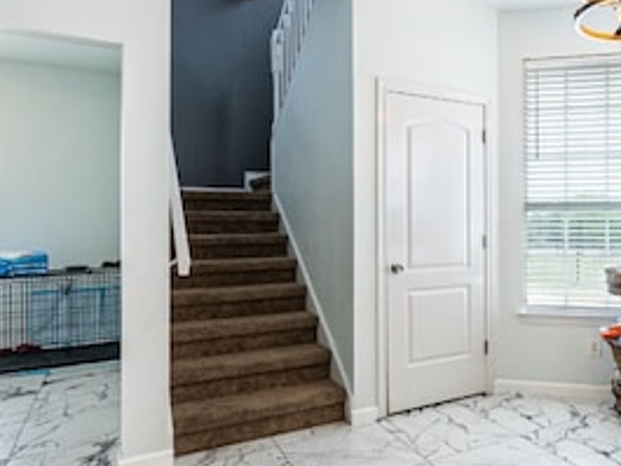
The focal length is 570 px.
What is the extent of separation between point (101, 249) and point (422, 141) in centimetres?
393

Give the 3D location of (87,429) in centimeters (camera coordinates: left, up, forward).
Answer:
(127, -120, 389)

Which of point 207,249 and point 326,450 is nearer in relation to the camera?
point 326,450

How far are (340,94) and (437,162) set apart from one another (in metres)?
0.79

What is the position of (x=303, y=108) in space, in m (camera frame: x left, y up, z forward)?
(-0.01, 1.00, 4.71)

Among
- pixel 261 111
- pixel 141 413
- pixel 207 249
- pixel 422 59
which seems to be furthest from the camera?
pixel 261 111

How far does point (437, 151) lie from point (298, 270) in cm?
154

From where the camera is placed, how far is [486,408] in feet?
12.0

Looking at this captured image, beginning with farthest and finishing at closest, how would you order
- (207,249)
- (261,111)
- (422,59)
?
(261,111), (207,249), (422,59)

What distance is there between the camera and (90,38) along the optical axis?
3.11 m

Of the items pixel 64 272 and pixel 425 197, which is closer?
pixel 425 197

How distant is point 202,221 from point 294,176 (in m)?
0.88

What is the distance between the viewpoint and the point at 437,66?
12.6ft

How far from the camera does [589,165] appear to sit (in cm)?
374

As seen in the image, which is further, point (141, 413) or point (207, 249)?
point (207, 249)

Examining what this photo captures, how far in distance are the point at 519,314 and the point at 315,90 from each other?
89.7 inches

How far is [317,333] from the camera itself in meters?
4.23

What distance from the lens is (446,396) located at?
12.6 feet

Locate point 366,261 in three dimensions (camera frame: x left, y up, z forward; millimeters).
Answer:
(-407, -183, 3696)

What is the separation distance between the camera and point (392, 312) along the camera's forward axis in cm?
373

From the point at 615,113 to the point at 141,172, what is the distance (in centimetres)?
305

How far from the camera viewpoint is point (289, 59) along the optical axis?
535 centimetres

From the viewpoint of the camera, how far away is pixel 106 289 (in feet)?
19.7
